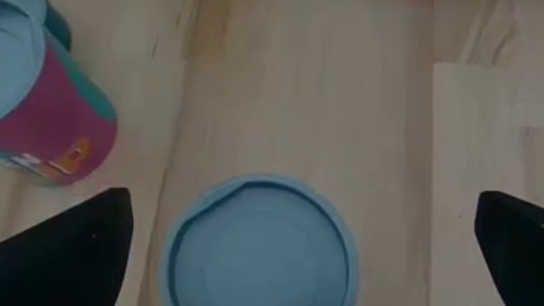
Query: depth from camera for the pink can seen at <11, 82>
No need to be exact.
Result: 19cm
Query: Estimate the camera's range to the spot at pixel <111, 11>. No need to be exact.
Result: 29cm
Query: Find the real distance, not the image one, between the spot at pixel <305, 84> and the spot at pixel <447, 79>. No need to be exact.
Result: 8cm
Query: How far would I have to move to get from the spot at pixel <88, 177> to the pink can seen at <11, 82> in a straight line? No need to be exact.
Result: 8cm
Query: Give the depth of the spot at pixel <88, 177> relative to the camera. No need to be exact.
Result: 26cm
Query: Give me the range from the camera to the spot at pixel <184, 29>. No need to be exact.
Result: 29cm
